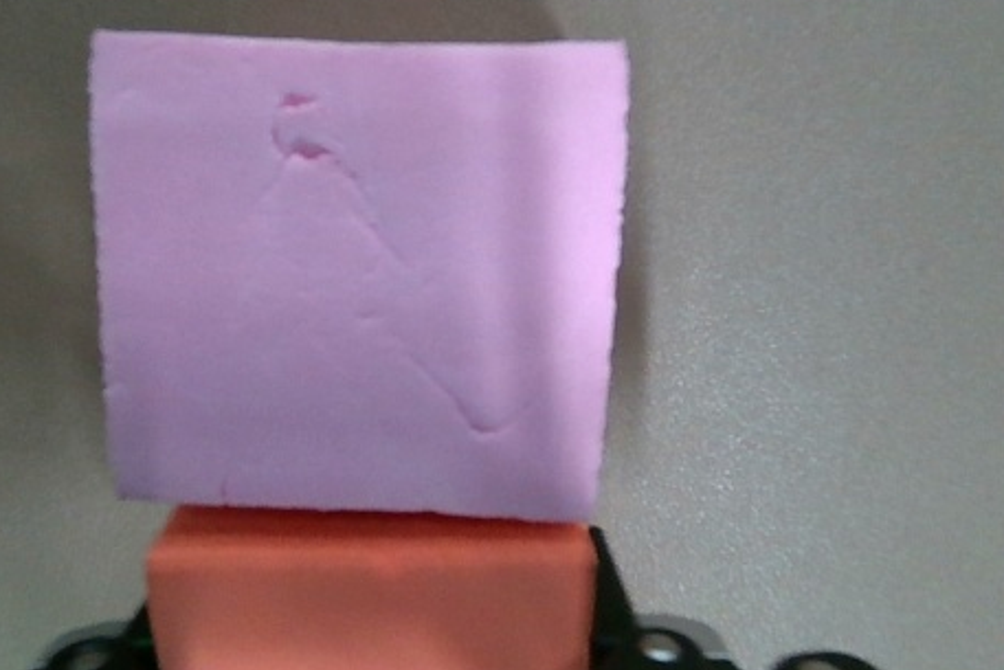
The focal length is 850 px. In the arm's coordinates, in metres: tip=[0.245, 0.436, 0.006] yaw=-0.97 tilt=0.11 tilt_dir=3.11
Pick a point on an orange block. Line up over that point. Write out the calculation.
Orange block: pixel (372, 631)
Spot straight below the gripper: (397, 561)
Offset right in the image ~ 0.003 m
Offset up in the image ~ 0.021 m, ignoring height (the point only appears below the landing spot because of the viewpoint)
Image right, in the arm's axes = (cos(yaw), sin(yaw)) = (cos(-0.97), sin(-0.97)) = (0.565, -0.825)
Image up, in the arm's axes = (-sin(yaw), cos(yaw)) = (0.825, 0.565)
Move = offset right * image right + offset up * image up = 0.003 * (0.565, -0.825) + 0.021 * (0.825, 0.565) = (0.019, 0.009) m
Goal = tip + move = (0.245, 0.436) + (0.019, 0.009) = (0.264, 0.445) m
Length of the move = sqrt(0.019**2 + 0.009**2) = 0.021 m
Lined up already (within 0.02 m)? 0.021 >= 0.02, so no
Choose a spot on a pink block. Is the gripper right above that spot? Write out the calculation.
Pink block: pixel (363, 273)
Spot straight below the gripper: (397, 561)
Offset right in the image ~ 0.003 m
Offset up in the image ~ 0.068 m
Image right, in the arm's axes = (cos(yaw), sin(yaw)) = (cos(-0.97), sin(-0.97)) = (0.565, -0.825)
Image up, in the arm's axes = (-sin(yaw), cos(yaw)) = (0.825, 0.565)
Move = offset right * image right + offset up * image up = 0.003 * (0.565, -0.825) + 0.068 * (0.825, 0.565) = (0.058, 0.036) m
Goal = tip + move = (0.245, 0.436) + (0.058, 0.036) = (0.303, 0.472) m
Length of the move = sqrt(0.058**2 + 0.036**2) = 0.068 m
Lined up (within 0.02 m)? 0.068 >= 0.02, so no
